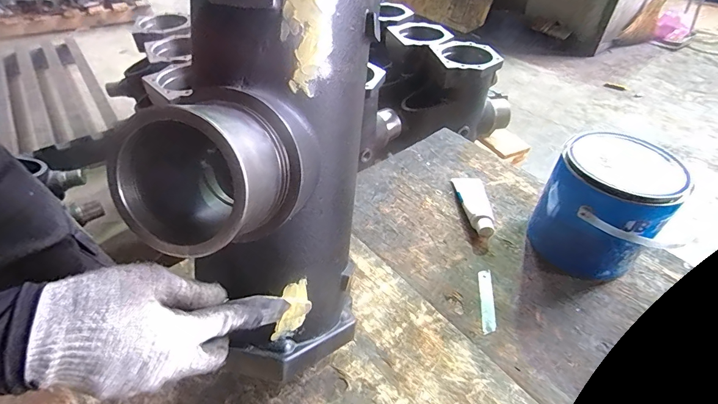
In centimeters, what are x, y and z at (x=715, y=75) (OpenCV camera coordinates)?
(178.2, -63.0, 188.9)

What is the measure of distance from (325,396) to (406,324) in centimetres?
13.5

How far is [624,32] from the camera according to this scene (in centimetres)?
213.6

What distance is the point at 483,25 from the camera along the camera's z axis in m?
2.573

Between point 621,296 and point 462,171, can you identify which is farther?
point 462,171

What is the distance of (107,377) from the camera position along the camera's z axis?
246 mm

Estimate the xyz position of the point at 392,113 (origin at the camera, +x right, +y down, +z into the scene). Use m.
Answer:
(0.101, -0.263, 1.130)

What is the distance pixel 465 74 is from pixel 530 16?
1.769 meters

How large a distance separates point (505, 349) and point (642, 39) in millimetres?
2450

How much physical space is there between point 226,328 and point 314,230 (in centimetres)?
11.1

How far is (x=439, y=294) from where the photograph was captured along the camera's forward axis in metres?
0.531

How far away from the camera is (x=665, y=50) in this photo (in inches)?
82.09

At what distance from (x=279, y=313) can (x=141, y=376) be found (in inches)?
4.99

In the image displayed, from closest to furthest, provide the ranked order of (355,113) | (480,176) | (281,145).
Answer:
1. (281,145)
2. (355,113)
3. (480,176)

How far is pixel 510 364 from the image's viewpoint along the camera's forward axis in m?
0.460

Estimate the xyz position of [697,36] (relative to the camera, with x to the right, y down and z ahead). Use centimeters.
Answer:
(187.4, -91.8, 209.4)

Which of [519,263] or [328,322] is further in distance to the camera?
[519,263]

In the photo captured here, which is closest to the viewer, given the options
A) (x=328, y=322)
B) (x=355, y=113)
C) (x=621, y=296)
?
(x=355, y=113)

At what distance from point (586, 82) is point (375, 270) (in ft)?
6.470

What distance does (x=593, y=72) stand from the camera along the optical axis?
6.710 ft

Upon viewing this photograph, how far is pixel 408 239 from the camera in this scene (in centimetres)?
60.7

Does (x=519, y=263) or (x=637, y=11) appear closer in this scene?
(x=519, y=263)

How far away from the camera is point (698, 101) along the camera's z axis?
1.760m
